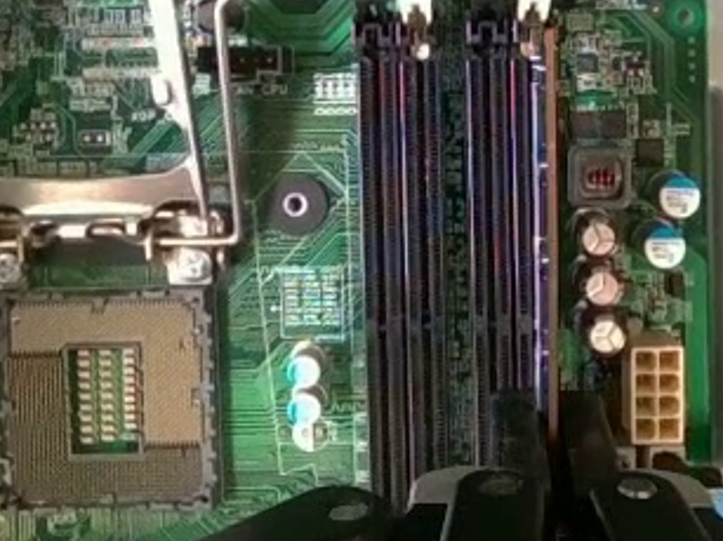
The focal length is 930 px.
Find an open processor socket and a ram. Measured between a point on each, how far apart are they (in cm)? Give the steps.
Open processor socket: at (107, 384), depth ≈ 17.9 cm
Ram: at (533, 236), depth ≈ 17.2 cm
Difference in the image plane ≈ 8.7 cm
Depth difference = 17.9 - 17.2 = 0.7 cm
Straight-line distance = √(difference in the image plane² + depth difference²) = √(8.7² + 0.7²) = 8.7 cm
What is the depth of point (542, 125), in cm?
16.7
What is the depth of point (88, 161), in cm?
17.9
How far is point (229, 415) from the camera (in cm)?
18.1
